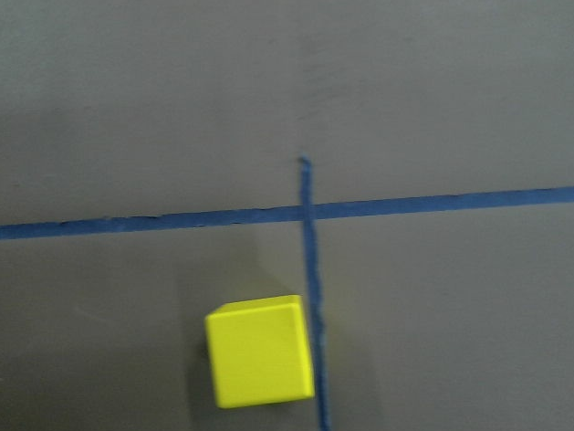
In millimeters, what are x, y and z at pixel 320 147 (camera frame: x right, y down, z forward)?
(22, -45, 280)

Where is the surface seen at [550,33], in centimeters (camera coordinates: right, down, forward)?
(17.4, -12.0, 27.8)

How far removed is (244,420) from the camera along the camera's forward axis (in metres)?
0.269

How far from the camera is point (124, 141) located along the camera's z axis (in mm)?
287

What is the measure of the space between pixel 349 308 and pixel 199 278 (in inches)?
3.91

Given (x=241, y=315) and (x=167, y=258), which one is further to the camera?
(x=167, y=258)

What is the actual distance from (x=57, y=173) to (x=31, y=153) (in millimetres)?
23

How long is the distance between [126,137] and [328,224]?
14.7 cm

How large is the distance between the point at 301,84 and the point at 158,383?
0.217 metres

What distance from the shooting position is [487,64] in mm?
279

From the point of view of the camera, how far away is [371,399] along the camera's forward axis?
26.6 cm

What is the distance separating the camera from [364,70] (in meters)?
0.282

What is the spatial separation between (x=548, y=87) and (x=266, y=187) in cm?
19.6

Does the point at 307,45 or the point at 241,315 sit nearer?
the point at 241,315

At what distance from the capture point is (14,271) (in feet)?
0.932

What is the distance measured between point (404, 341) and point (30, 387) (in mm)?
246

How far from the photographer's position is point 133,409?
273 mm

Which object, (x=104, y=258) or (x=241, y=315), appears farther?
(x=104, y=258)

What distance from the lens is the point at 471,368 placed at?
26.5 cm

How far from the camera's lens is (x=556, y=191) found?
271mm

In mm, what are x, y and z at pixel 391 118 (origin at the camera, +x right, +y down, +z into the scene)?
(69, -64, 279)
